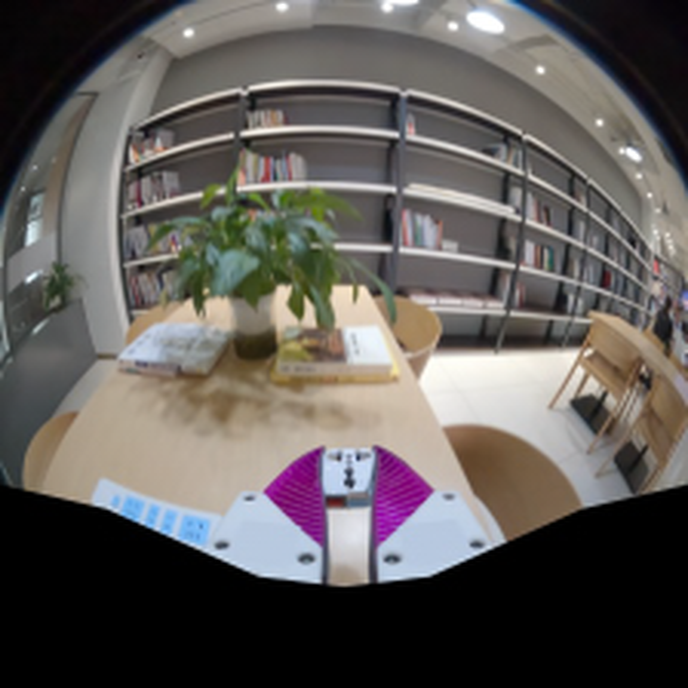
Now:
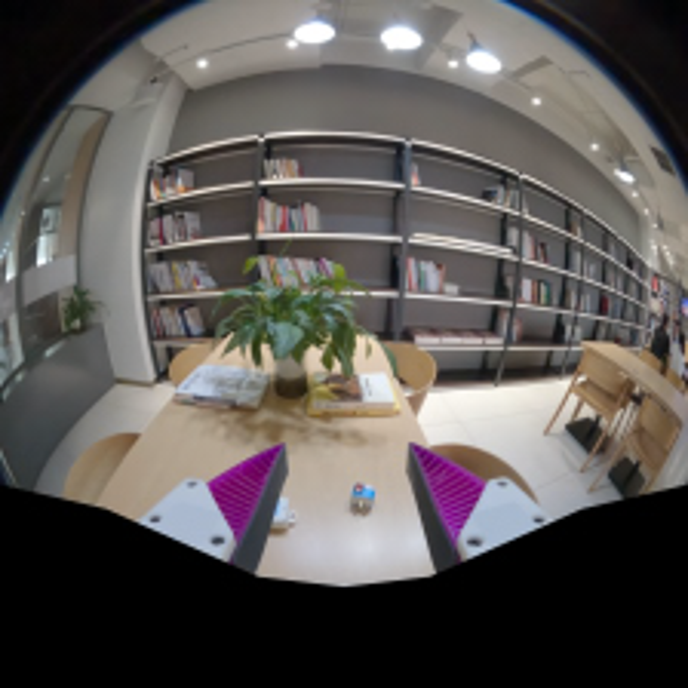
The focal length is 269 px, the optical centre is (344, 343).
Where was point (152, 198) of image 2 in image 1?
[130, 161]
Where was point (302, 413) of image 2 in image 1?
[265, 379]
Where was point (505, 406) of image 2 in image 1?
[506, 375]
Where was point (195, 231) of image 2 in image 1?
[173, 191]
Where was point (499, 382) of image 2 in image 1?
[499, 350]
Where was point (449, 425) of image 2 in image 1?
[448, 393]
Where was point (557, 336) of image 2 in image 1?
[559, 306]
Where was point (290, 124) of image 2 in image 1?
[276, 79]
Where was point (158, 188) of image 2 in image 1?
[136, 152]
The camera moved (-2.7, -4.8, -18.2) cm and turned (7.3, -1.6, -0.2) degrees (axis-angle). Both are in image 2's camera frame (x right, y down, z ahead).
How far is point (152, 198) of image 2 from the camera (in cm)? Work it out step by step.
Same point in image 1: (130, 161)
Lens distortion: too large to triangulate
Depth ≈ 157.8 cm
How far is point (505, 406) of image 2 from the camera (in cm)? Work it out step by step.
Same point in image 1: (506, 375)
Lens distortion: too large to triangulate
Depth ≈ 194.0 cm
